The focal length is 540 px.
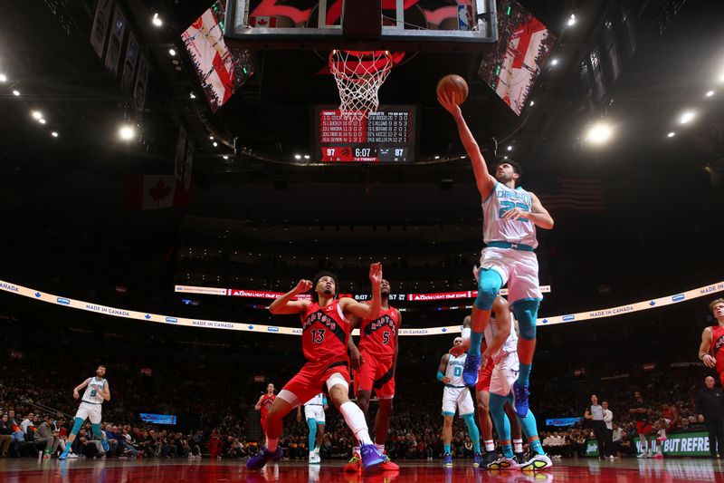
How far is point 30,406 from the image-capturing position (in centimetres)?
1995

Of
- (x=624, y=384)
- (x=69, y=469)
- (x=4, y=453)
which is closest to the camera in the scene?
(x=69, y=469)

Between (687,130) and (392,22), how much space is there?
720 inches

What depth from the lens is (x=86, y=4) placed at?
42.4 ft

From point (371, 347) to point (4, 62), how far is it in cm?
1403

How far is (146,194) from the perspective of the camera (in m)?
19.7

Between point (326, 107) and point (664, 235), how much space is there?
2428 cm

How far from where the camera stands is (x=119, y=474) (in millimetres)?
5145

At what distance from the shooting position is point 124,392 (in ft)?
92.3

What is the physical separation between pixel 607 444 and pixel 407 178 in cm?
1238

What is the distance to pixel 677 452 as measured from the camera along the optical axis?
1434 cm

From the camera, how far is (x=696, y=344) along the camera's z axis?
28.9m

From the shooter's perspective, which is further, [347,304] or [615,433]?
[615,433]

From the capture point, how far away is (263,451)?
16.8 ft

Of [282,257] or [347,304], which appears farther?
[282,257]

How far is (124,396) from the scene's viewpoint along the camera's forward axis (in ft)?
91.4

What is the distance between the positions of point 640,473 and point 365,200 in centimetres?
2769

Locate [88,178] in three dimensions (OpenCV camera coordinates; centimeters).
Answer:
(-1375, -314, 2722)

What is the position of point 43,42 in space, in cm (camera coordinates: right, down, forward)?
(-877, -549, 1494)

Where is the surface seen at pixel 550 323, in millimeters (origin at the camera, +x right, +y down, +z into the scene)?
(10198, 4402, 29297)

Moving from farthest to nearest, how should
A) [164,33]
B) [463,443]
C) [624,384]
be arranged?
1. [624,384]
2. [463,443]
3. [164,33]

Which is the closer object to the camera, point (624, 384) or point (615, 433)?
point (615, 433)

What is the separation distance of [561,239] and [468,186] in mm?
7533
